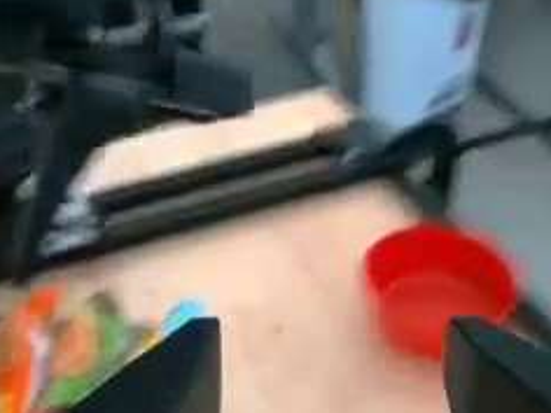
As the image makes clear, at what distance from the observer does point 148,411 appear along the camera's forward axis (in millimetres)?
73

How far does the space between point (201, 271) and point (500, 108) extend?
2.067 meters

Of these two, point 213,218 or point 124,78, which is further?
point 213,218

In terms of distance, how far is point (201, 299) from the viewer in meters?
0.629

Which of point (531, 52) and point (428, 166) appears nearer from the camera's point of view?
point (428, 166)

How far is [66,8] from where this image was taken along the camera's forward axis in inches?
9.92

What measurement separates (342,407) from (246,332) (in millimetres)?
102

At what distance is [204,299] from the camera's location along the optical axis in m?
0.628

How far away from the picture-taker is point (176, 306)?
23.81 inches

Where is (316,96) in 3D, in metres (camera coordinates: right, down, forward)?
(0.046, -0.126, 0.877)

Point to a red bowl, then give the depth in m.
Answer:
[440,288], 0.621 m

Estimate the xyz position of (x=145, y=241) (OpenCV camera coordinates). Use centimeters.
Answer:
(-11.8, 3.2, 68.6)

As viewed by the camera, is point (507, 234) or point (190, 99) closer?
point (190, 99)

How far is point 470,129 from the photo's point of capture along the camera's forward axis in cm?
242.1

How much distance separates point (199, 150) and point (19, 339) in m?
0.363

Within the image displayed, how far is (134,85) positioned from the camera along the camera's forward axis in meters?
0.277

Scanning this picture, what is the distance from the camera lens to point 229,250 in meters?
0.676

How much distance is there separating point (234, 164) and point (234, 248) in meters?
0.105
